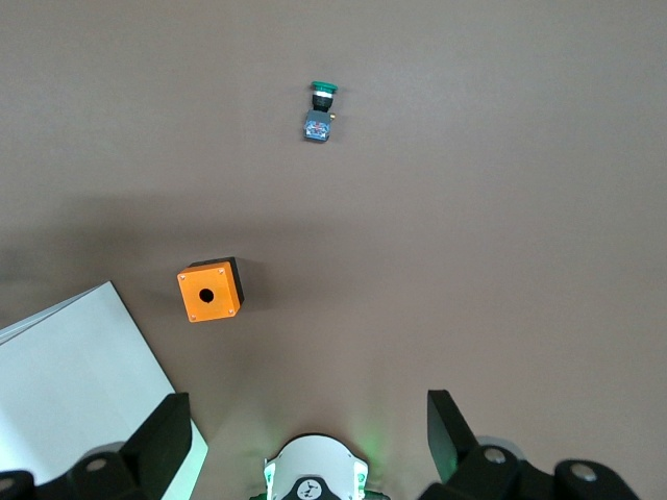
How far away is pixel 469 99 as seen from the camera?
583 millimetres

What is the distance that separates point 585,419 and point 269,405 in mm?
569

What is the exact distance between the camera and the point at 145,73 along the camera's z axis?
57.9cm

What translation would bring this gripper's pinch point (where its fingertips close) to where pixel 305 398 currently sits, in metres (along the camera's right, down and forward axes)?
(-0.042, 0.201, 0.551)

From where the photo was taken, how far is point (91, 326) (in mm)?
572

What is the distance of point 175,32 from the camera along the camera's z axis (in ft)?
1.852

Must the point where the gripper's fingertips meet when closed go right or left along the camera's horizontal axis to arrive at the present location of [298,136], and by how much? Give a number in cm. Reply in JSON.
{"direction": "left", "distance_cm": 4.5}

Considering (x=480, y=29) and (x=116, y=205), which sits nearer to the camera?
(x=480, y=29)

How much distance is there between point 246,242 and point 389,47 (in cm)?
35.7

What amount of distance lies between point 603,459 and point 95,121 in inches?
41.13

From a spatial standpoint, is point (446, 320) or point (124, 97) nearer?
point (124, 97)

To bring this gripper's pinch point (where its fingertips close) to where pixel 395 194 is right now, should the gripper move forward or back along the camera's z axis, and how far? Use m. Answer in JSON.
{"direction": "forward", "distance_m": 0.456}

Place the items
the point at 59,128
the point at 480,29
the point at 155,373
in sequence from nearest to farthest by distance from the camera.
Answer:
1. the point at 480,29
2. the point at 59,128
3. the point at 155,373

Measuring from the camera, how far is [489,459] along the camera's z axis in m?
0.102

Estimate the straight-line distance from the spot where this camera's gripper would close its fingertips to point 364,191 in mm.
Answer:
483

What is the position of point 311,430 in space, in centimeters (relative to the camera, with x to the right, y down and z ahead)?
(-4.5, 32.7, 73.2)

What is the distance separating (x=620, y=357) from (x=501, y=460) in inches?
29.45

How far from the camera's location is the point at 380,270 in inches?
25.64

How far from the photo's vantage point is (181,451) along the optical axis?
140 millimetres

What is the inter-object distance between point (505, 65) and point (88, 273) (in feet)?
2.366

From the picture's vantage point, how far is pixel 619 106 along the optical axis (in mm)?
582

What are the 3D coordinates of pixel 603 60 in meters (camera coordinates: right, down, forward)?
(0.380, -0.271, 0.567)

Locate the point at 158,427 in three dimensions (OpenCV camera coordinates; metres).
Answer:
(-0.055, 0.055, 0.124)

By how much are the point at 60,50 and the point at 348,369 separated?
0.656 m

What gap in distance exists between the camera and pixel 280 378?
2.314 feet

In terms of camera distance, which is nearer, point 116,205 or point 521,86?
point 521,86

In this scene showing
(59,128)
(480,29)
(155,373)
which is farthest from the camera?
(155,373)
